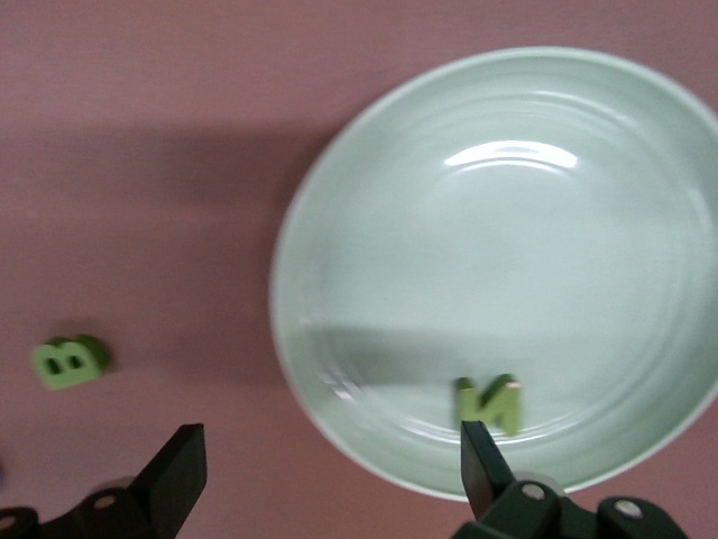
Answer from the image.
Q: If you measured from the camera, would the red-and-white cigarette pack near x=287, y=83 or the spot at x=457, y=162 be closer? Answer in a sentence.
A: I can't tell, because I don't see any red-and-white cigarette pack.
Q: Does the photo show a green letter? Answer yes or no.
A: yes
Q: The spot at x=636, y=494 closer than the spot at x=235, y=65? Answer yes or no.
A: no
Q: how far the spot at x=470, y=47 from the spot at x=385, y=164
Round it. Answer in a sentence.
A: Measured in 3D, the distance from the spot at x=470, y=47 to the spot at x=385, y=164 is 0.06 m.
